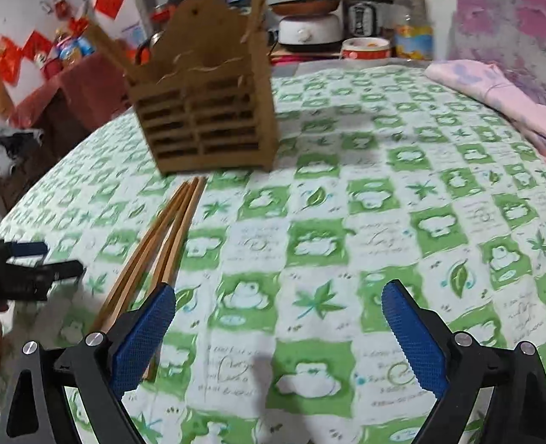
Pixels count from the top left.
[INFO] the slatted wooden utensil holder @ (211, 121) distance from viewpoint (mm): 242
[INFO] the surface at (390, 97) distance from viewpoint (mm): 361
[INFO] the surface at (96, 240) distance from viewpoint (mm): 234
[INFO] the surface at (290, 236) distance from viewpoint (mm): 194
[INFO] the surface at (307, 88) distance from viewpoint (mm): 442
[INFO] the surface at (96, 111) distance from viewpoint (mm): 1441
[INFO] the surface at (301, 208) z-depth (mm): 213
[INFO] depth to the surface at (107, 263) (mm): 208
